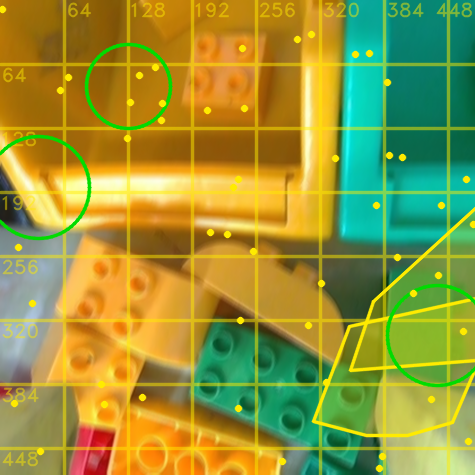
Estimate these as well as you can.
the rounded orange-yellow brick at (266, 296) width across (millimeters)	19
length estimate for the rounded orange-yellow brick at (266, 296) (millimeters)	56
